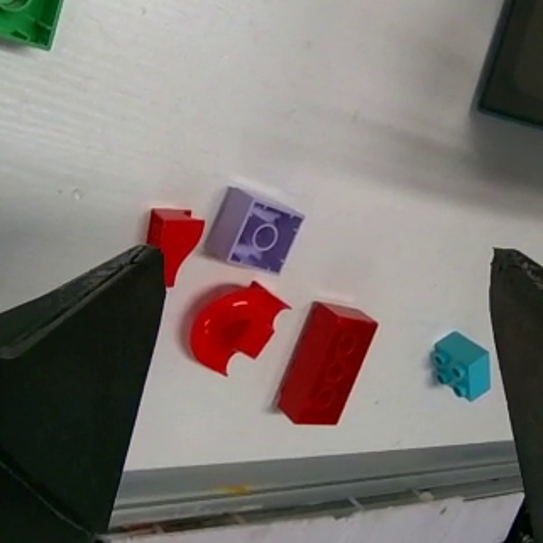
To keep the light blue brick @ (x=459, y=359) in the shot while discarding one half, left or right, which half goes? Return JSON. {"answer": "left"}
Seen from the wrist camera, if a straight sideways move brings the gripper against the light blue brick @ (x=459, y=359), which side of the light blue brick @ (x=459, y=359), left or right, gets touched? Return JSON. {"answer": "left"}
